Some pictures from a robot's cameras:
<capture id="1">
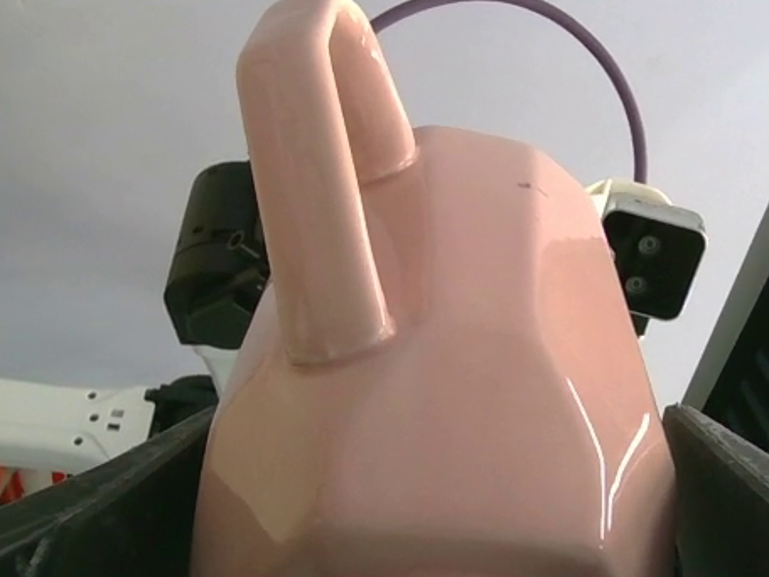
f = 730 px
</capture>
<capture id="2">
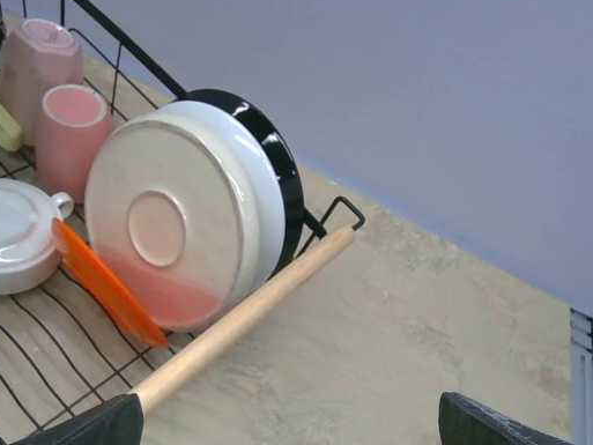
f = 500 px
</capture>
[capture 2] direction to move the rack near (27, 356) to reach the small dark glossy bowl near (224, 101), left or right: right
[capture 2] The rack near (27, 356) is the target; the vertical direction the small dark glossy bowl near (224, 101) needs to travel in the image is down.
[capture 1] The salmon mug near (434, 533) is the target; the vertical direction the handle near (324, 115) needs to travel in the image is down.
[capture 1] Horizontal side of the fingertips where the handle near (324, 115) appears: left
